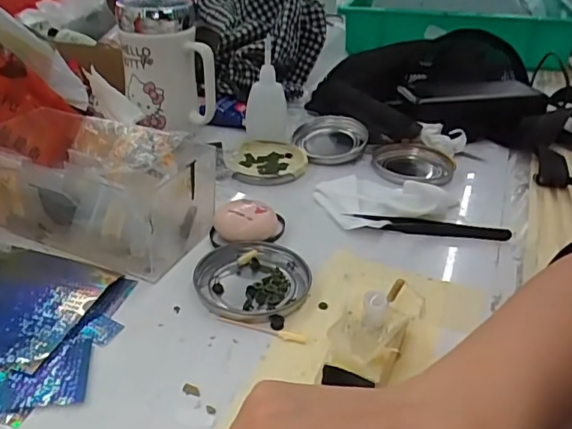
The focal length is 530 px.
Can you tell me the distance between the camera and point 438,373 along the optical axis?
0.717 ft

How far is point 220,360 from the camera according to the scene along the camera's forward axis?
314mm

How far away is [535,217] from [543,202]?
0.03 meters

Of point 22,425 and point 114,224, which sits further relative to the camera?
point 114,224

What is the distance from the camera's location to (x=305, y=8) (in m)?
0.70

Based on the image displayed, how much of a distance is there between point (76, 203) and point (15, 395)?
0.457 ft

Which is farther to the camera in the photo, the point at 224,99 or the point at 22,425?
the point at 224,99

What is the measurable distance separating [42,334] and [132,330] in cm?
5.3

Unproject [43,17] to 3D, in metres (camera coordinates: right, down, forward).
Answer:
(-0.331, -0.269, 0.714)

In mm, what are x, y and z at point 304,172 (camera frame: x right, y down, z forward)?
(18, -41, 518)

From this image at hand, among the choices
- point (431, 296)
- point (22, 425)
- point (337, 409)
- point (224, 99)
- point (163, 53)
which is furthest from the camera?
point (224, 99)

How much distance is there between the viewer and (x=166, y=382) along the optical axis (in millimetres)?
295

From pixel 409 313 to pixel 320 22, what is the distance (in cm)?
52.0

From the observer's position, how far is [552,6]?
1200mm

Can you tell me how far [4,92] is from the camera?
0.42m

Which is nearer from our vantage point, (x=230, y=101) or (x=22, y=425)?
(x=22, y=425)

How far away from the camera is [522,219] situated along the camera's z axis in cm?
47.0

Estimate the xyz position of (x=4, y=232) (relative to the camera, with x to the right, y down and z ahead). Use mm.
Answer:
(-222, 14, 409)

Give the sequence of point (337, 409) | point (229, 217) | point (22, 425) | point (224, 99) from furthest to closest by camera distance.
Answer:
point (224, 99) → point (229, 217) → point (22, 425) → point (337, 409)

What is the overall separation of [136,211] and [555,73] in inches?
27.84

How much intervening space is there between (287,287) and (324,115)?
0.917ft

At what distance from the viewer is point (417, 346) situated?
1.091 ft

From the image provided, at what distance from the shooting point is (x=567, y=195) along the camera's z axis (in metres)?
0.49
